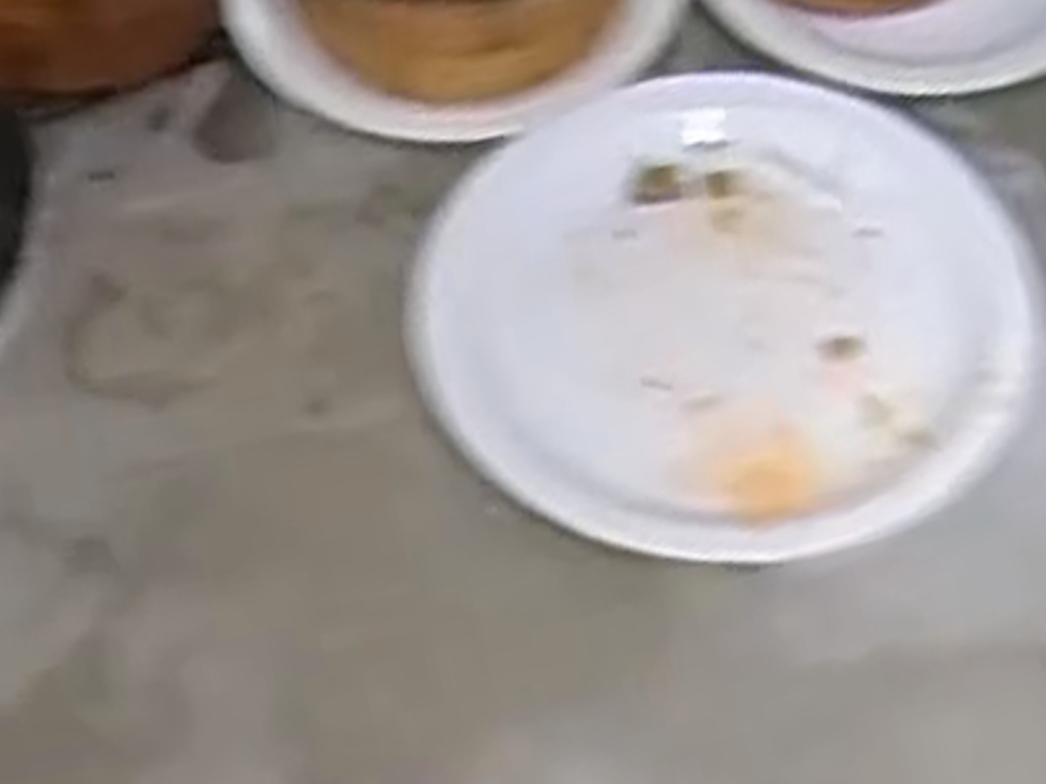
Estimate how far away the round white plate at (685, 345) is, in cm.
74.8
